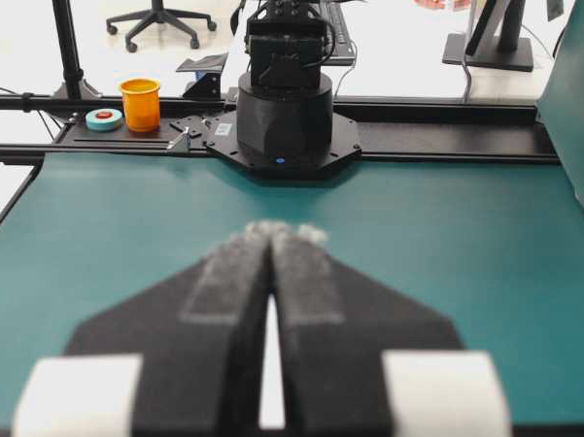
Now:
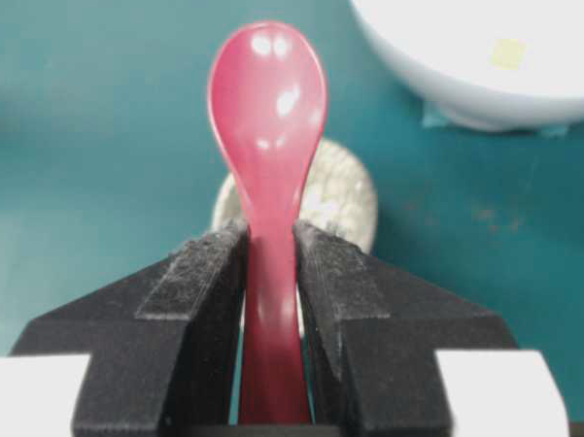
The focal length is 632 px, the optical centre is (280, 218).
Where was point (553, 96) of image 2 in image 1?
out of view
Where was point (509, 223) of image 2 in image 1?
out of view
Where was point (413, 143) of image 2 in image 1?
out of view
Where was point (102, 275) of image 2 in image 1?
out of view
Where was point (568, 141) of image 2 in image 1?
out of view
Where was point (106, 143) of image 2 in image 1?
out of view
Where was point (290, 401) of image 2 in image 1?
out of view
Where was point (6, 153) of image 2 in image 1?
out of view
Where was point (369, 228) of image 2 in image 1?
out of view
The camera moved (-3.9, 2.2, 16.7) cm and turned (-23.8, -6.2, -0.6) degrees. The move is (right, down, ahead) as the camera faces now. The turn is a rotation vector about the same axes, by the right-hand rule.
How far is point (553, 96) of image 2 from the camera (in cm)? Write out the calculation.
Same point in image 1: out of view, so can't triangulate
Estimated depth ~ 22.0 cm
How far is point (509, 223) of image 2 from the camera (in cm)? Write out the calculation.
Same point in image 1: out of view, so can't triangulate
Estimated depth ~ 27.1 cm
